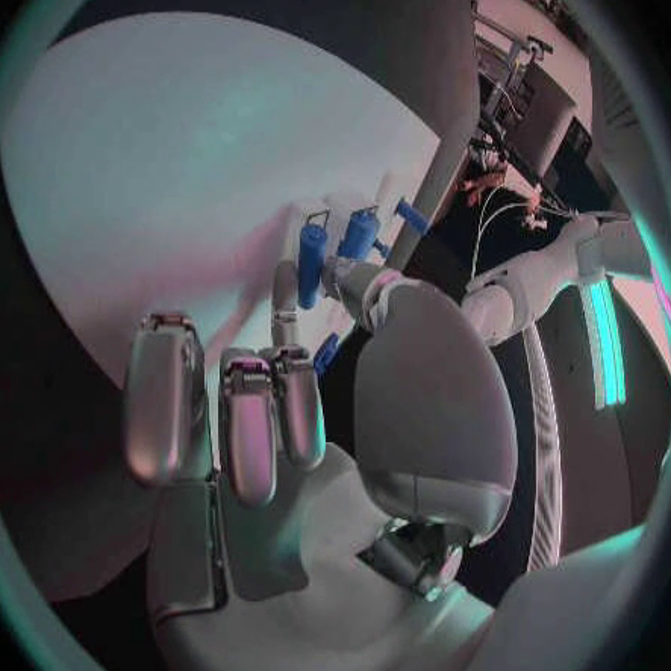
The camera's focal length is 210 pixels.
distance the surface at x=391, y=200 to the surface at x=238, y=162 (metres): 0.19
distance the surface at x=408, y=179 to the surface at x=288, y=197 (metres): 0.19
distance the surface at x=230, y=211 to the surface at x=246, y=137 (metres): 0.03
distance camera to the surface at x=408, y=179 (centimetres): 21
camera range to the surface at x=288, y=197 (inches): 4
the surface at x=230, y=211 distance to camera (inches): 3
